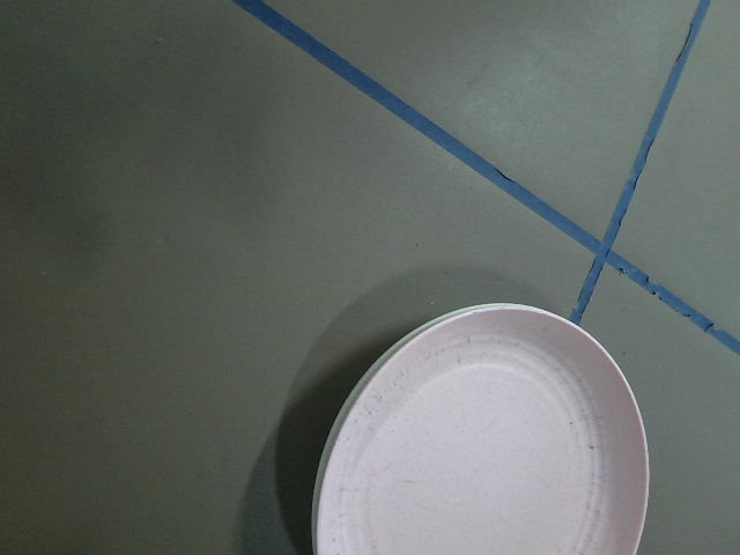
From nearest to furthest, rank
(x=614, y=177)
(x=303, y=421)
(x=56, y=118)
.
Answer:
(x=56, y=118), (x=303, y=421), (x=614, y=177)

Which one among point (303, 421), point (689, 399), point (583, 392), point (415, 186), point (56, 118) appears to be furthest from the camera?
point (689, 399)

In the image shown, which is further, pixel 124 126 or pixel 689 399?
pixel 689 399

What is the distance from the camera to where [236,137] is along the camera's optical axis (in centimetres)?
29.4

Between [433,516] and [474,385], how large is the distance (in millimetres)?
82

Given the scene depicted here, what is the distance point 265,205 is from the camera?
30.0cm

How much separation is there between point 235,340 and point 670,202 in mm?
340

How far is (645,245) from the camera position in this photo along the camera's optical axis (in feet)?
1.329

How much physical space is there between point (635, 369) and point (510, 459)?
0.134 meters

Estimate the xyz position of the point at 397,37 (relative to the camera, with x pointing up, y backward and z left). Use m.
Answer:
(0.148, -0.328, -0.016)

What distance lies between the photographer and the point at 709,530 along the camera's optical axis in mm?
439

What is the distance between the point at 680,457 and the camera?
425 mm

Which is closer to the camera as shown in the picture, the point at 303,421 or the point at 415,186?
the point at 303,421

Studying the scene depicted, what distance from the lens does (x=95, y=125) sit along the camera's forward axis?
0.269m

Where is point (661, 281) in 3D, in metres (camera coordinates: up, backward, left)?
(-0.001, -0.412, -0.224)

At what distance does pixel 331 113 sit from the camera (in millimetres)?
314

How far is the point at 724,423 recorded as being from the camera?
0.443 m

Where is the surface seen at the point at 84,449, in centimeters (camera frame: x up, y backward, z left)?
(-8.5, -27.0, 14.4)

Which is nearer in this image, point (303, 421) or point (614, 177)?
point (303, 421)

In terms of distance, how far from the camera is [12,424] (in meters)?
0.259

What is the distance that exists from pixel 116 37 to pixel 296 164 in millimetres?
110

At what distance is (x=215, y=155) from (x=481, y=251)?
0.573 feet

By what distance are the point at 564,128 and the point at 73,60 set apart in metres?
0.303
